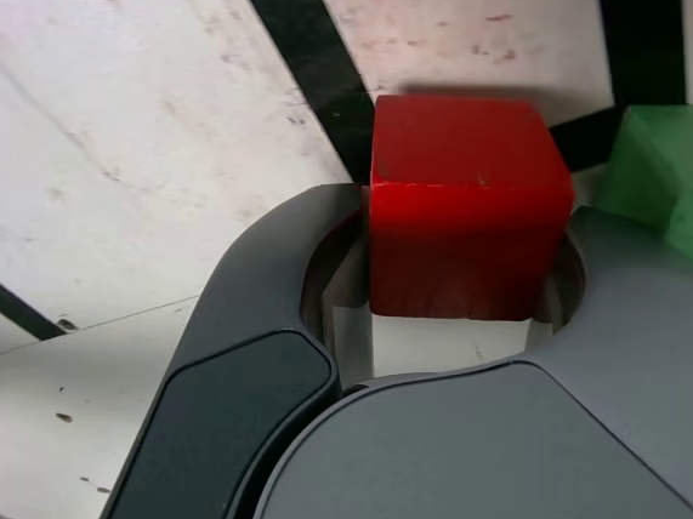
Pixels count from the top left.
Operator: How far apart are the red cube at (469, 207) and the spot at pixel (688, 335) in real space, point to point? Use cm. Don't use digits.
Robot: four centimetres
Operator: For the spot at pixel (50, 411) and the red cube at (469, 207), whose distance to the camera is larger?
Robot: the spot at pixel (50, 411)
Operator: Along the viewing direction, how far away is the spot at pixel (186, 314)? Use cm. Don't use digits.
Robot: twenty-one centimetres
Operator: What's the distance to the spot at pixel (688, 335) from the camera position? Use cm. Don't use digits.
Robot: seven centimetres
